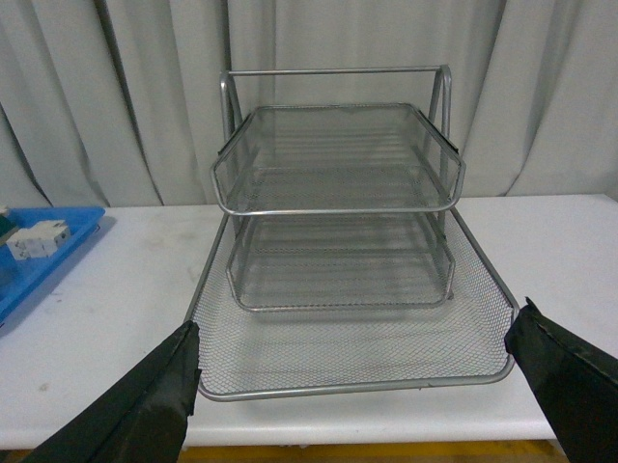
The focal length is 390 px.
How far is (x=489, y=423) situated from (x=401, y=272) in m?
0.233

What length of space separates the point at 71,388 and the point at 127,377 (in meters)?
0.419

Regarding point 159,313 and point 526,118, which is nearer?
point 159,313

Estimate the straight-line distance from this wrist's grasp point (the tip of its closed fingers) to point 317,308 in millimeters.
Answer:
395

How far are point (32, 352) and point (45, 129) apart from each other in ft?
1.290

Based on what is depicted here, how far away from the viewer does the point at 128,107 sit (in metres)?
0.655

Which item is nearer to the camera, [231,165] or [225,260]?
[225,260]

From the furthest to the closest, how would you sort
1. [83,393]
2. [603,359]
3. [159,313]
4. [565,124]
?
1. [565,124]
2. [159,313]
3. [83,393]
4. [603,359]

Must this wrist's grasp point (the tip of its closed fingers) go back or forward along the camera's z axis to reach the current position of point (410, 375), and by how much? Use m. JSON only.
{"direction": "forward", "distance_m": 0.211}

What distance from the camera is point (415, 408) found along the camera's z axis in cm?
37.0

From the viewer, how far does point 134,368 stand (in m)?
0.079

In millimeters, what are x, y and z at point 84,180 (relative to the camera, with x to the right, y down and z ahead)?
(-414, -102, 702)

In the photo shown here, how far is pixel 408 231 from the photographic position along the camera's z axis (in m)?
0.635

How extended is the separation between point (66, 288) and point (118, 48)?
375mm

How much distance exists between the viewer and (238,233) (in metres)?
0.504

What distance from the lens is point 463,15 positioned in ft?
1.847

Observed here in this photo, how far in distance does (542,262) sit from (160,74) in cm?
66.5

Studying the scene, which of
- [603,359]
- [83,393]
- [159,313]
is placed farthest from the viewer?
[159,313]

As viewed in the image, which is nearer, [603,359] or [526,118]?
[603,359]

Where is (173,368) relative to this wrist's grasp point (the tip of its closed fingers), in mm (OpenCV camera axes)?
(-37, 6, -17)

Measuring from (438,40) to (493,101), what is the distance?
14.1 centimetres

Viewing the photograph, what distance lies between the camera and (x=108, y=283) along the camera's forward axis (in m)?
0.564

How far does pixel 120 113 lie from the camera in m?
0.643

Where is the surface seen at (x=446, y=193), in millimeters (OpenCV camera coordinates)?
(141, -44, 396)

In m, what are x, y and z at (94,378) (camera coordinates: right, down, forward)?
(-0.236, 0.156, 0.418)

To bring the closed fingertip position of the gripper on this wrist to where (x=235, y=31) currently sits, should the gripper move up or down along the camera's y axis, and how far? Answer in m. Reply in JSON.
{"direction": "up", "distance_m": 0.327}

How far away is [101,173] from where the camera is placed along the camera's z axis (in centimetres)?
70.2
